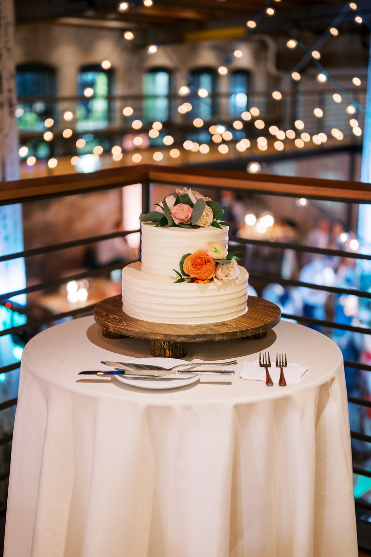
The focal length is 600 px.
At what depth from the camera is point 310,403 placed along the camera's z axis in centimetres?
135

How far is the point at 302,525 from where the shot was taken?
1342mm

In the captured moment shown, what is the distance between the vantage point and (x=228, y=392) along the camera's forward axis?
130 centimetres

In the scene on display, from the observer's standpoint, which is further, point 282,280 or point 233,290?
point 282,280

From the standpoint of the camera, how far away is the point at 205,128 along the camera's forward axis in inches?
433

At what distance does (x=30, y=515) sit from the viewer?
145 centimetres

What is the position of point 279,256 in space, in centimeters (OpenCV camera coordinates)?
(144, -33, 920)

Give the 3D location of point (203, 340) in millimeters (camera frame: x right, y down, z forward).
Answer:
(41, 142, 1377)

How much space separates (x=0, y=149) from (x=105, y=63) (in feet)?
10.1

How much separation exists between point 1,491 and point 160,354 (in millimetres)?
2345

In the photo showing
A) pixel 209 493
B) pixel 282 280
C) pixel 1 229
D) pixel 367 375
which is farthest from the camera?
pixel 367 375

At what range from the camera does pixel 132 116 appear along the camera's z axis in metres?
10.7

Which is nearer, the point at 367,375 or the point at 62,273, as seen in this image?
the point at 367,375

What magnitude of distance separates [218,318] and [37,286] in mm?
924

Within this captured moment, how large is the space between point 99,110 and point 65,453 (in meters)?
9.48

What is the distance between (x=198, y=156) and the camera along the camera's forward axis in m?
10.7

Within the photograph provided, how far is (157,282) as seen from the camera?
1.44m

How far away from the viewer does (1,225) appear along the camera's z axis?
400 cm

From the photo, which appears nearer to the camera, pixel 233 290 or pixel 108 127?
pixel 233 290

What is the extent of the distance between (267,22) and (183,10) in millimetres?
1441

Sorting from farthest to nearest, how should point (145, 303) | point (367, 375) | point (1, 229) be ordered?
point (367, 375) > point (1, 229) > point (145, 303)

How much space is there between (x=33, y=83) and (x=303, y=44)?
430cm

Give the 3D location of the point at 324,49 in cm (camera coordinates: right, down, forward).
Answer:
(218, -359, 944)
